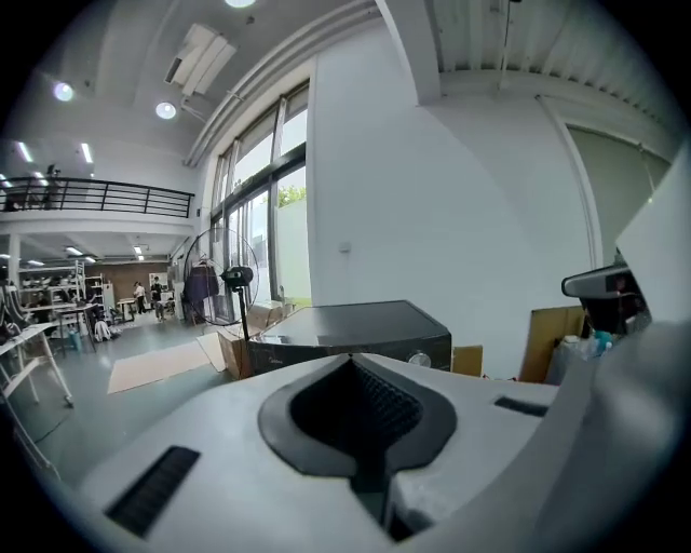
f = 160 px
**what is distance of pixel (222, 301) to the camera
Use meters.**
3.176 meters from the camera.

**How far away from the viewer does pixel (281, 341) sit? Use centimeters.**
43.7 centimeters or so.

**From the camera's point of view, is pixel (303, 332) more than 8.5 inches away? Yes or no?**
Yes.

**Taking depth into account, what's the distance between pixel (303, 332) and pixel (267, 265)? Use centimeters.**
Close to 206.8 centimeters.

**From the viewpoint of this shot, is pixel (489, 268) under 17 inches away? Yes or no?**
No.

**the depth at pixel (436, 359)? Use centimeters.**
Approximately 38.1 centimeters.

